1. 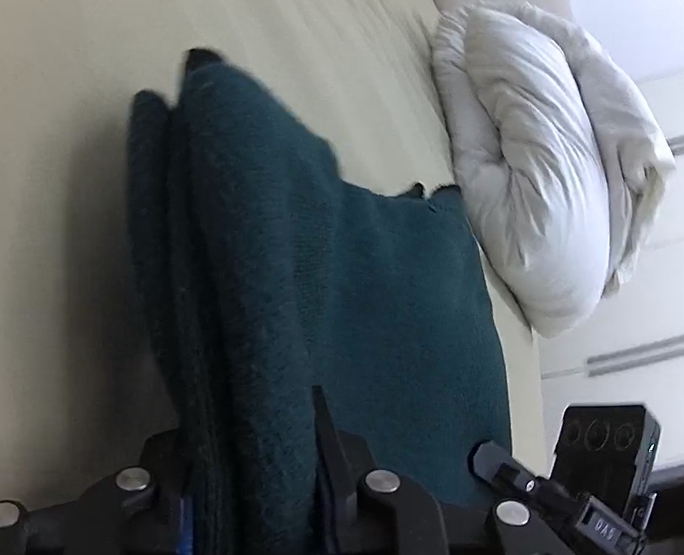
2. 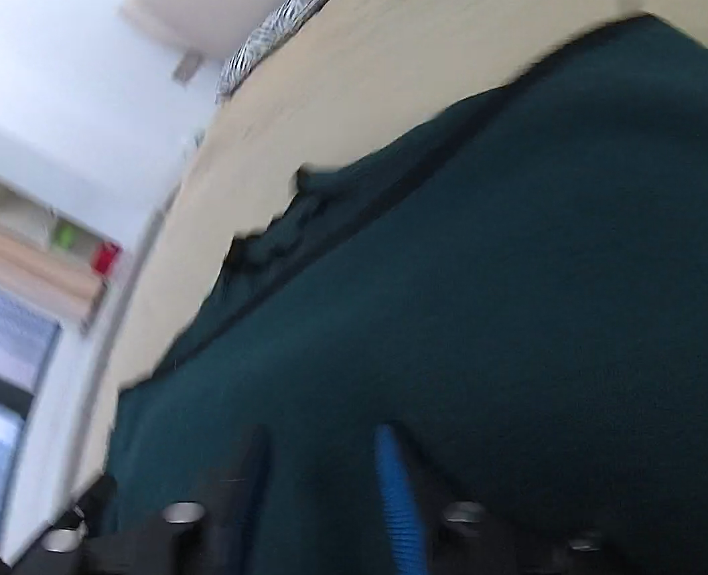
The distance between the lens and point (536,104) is 0.141m.
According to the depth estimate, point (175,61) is 1.560m from the camera.
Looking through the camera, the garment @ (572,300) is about 0.105m away.
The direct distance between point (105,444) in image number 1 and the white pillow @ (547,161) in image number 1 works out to 0.670m.
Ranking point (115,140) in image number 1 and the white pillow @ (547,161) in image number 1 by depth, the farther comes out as the white pillow @ (547,161) in image number 1.
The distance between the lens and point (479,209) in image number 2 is 0.147m.
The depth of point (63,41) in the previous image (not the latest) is 0.113m.
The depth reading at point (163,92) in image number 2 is 1.656m.
